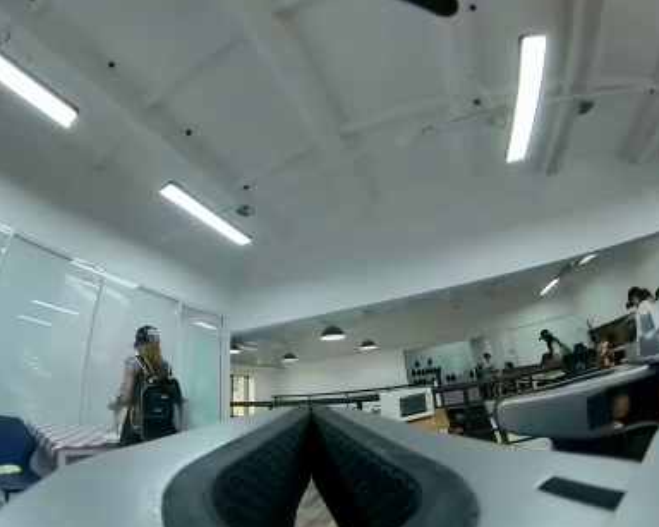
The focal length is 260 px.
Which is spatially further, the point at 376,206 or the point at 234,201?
the point at 376,206

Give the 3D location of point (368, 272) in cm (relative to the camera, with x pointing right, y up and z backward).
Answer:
(53.4, -11.5, -356.9)

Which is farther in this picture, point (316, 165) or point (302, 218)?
point (302, 218)

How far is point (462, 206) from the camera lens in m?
3.431

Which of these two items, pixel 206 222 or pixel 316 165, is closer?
pixel 206 222

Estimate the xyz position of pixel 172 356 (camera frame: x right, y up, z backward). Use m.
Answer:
(-2.028, -1.191, -2.874)

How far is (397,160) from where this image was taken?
3297mm

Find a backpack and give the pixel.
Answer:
[148,385]

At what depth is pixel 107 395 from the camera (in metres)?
1.925

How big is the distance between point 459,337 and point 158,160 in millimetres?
5706

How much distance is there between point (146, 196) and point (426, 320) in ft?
17.372

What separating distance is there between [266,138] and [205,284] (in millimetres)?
2356

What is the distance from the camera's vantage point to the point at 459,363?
464.1 centimetres

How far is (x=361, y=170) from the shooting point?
11.181ft

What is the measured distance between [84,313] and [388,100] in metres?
3.904

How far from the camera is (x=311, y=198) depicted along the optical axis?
12.372 feet

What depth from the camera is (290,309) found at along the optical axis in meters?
3.781

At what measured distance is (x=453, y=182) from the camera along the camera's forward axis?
3.641 meters
